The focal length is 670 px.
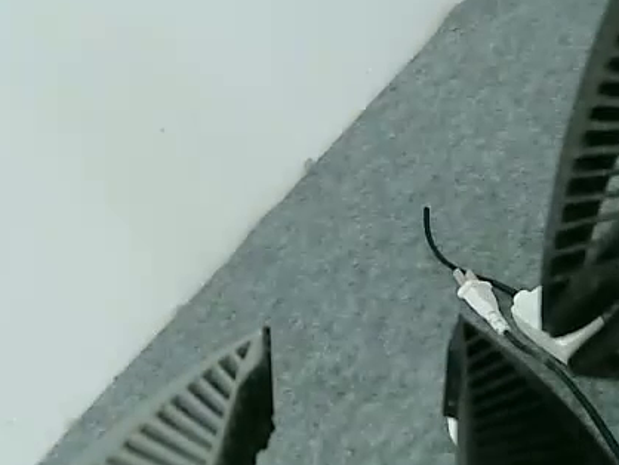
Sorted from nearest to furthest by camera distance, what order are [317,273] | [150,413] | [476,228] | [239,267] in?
[150,413] < [476,228] < [317,273] < [239,267]

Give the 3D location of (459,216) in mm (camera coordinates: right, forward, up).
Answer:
(117, 512, 12)

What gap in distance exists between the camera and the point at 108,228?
541 millimetres

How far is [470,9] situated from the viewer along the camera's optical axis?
0.771m

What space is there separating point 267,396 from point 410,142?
1.729ft

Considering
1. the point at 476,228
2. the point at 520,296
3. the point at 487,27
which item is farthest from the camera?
the point at 487,27

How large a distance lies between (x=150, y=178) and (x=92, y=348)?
0.145 meters

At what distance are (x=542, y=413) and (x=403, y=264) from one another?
1.340 feet

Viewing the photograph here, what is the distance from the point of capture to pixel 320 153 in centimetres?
68.5

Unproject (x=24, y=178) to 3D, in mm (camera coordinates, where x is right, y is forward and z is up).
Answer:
(-204, 491, 39)

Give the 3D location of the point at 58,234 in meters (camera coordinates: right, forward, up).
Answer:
(-0.189, 0.514, -0.002)

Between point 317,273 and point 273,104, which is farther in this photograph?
point 273,104

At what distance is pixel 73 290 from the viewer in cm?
52.8

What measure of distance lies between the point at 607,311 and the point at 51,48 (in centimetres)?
47.1

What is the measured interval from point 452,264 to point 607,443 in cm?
17.5

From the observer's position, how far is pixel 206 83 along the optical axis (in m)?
0.585

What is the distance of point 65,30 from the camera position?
0.496 meters

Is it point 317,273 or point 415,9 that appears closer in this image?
point 317,273

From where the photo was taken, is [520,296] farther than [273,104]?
No

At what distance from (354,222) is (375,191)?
0.041 metres

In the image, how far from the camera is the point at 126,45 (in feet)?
1.739

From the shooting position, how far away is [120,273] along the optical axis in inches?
21.78

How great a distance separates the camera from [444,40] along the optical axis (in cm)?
74.3
